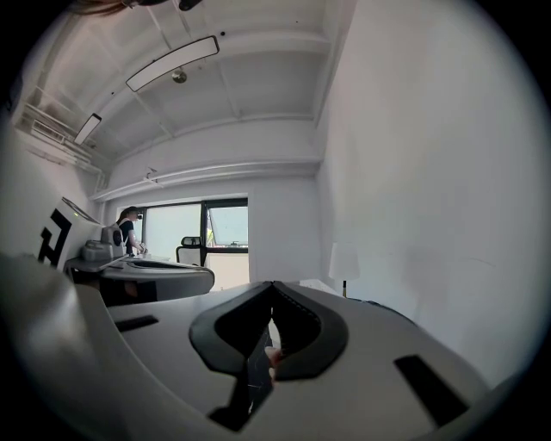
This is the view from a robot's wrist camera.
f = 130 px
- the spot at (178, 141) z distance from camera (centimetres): 197.3
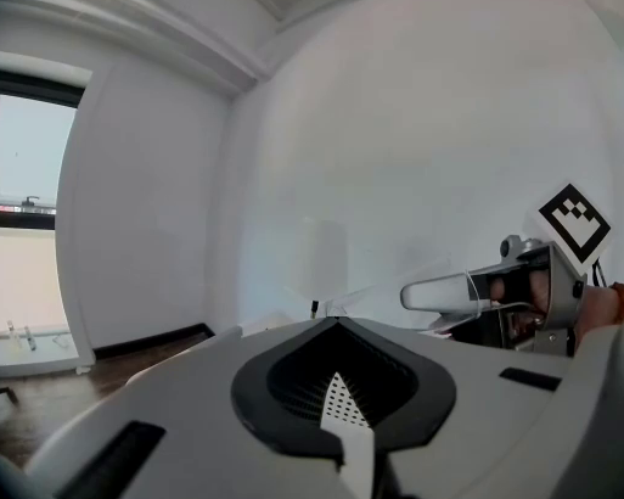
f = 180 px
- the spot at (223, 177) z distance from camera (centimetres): 119.7
